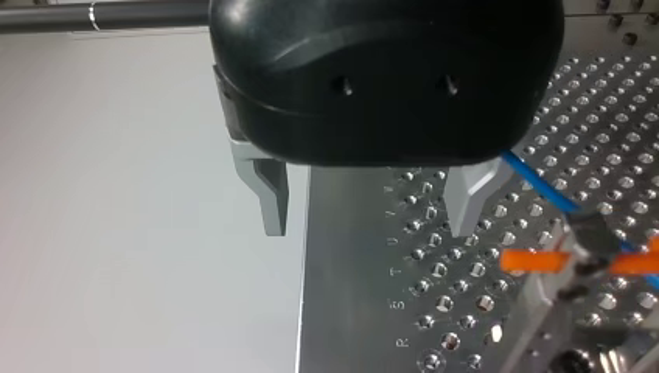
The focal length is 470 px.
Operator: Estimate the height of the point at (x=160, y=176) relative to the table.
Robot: 0.0 cm
